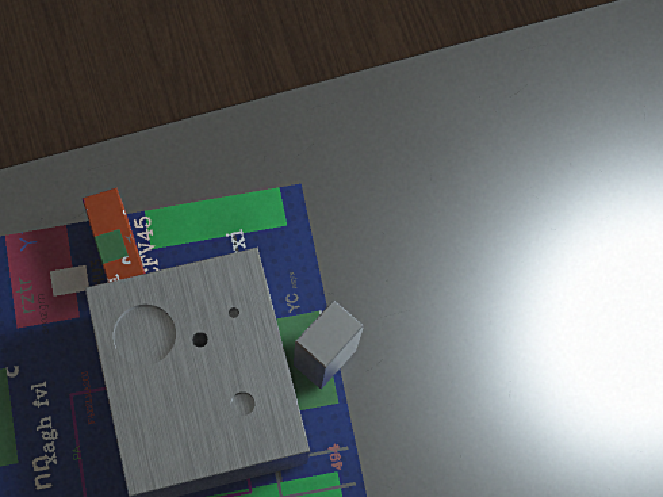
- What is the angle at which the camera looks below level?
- 71°
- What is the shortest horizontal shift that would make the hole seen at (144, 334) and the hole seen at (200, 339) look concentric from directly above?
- 0.03 m
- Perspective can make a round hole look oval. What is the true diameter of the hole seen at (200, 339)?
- 0.01 m
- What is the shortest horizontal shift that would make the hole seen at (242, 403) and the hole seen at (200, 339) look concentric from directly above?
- 0.04 m
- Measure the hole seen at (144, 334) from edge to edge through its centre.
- 0.04 m
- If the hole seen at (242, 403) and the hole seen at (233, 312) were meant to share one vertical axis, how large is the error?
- 0.05 m
